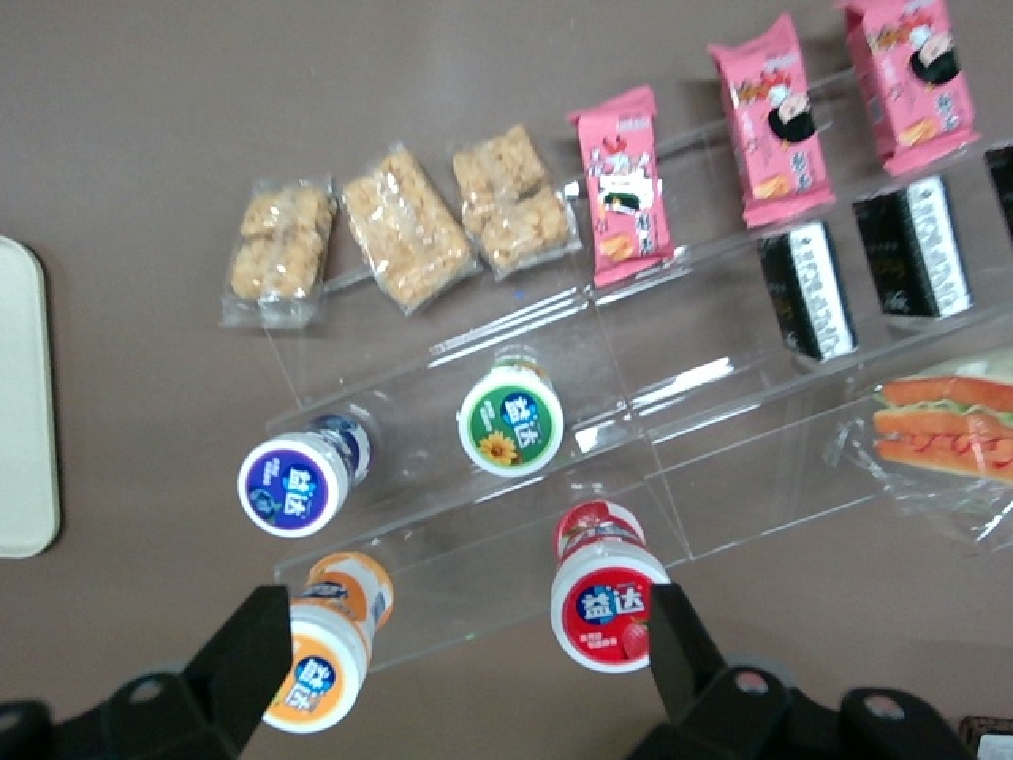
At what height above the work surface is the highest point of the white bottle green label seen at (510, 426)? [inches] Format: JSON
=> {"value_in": 7}
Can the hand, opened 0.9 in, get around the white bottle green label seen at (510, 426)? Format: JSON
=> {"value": false}
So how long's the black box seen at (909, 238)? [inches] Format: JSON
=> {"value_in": 3}
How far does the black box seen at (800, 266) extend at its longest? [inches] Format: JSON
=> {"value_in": 3}
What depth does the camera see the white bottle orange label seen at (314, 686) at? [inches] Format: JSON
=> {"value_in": 11}
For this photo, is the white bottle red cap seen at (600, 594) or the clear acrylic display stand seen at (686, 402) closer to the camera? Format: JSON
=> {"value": "white bottle red cap"}
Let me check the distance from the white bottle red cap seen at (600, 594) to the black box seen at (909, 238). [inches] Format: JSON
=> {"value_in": 10}
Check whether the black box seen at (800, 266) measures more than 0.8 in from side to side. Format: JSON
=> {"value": true}
